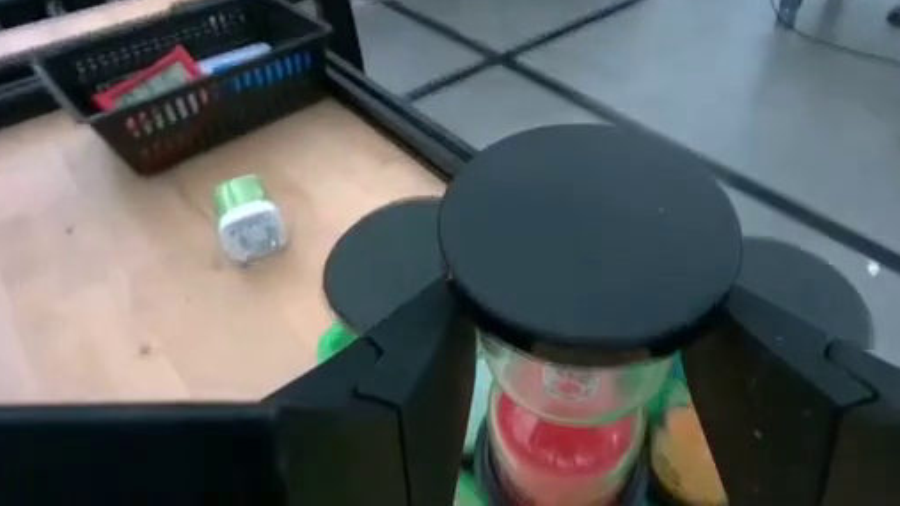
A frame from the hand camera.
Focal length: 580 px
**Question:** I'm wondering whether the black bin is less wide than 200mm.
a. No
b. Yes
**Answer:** b

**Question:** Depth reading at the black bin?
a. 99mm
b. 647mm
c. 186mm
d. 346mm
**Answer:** d

